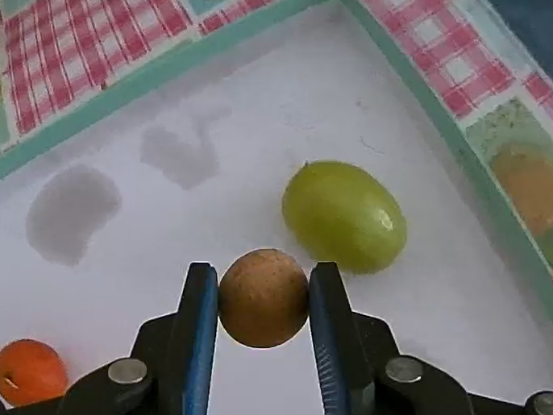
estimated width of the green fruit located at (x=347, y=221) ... 5.0 centimetres
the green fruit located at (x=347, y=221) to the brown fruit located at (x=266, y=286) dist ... 7.1 centimetres
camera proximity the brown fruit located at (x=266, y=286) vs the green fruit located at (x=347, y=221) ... the brown fruit
